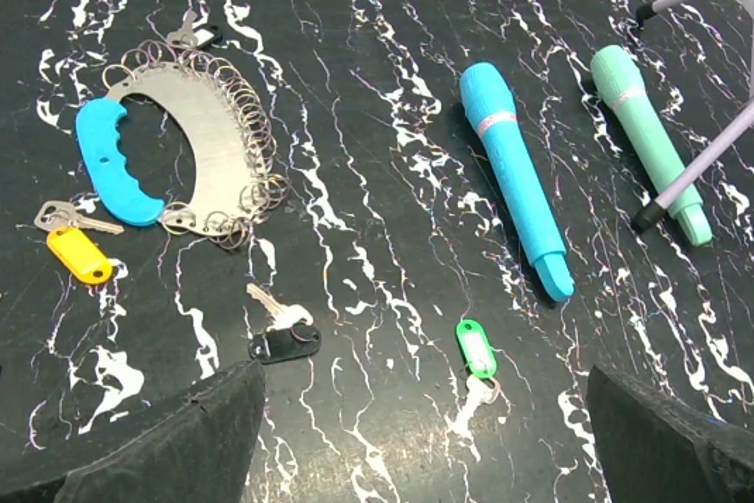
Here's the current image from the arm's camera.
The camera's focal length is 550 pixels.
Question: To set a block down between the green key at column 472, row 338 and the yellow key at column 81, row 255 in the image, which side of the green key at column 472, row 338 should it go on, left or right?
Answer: left

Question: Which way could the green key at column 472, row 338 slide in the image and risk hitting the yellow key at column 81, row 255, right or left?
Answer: left

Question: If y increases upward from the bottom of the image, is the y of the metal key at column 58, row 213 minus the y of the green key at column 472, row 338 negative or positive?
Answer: positive

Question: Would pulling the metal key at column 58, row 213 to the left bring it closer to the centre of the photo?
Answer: no

